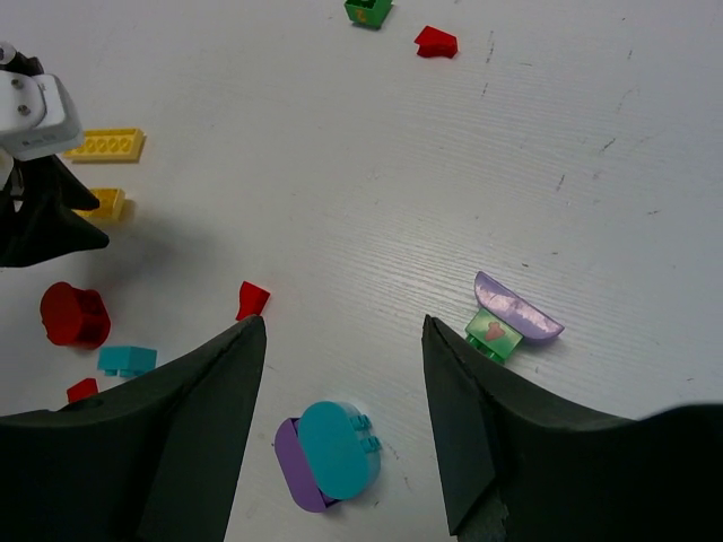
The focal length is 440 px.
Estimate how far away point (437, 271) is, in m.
0.335
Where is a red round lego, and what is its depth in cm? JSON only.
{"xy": [73, 313], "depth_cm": 38.6}
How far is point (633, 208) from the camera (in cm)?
30.8
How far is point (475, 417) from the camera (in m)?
0.083
